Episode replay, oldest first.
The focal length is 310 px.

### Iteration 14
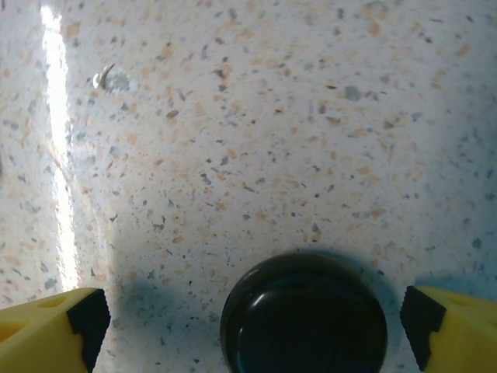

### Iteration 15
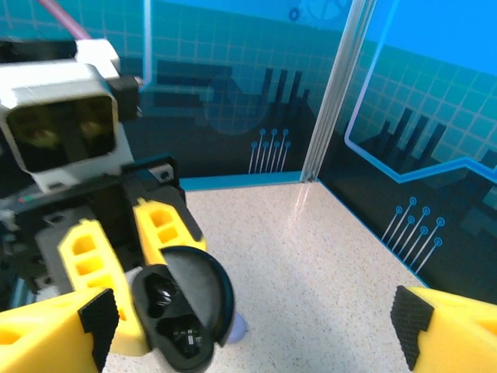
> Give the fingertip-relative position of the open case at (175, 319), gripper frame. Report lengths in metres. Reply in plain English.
Move 0.031m to the left, 0.028m down and 0.018m forward.

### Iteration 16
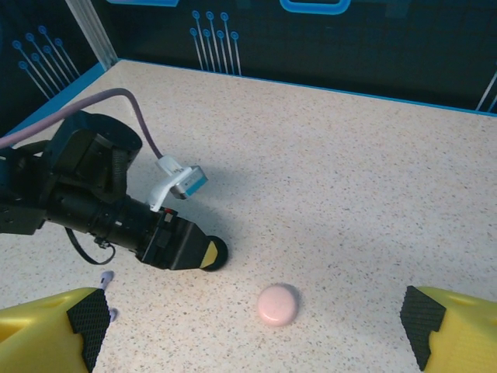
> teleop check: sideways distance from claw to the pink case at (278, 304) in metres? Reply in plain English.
Approximately 0.032m to the right.

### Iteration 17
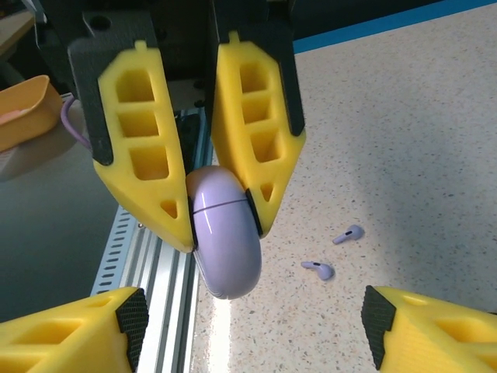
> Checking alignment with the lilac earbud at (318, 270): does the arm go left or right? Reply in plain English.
Right, judging by the image.
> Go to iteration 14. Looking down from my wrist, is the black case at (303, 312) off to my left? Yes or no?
no
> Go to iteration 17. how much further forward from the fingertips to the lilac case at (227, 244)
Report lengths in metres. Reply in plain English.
Approx. 0.006m.
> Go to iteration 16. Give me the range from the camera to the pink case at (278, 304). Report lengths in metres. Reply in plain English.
The depth is 0.363m.
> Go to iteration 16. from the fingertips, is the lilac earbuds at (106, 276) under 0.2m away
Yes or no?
no
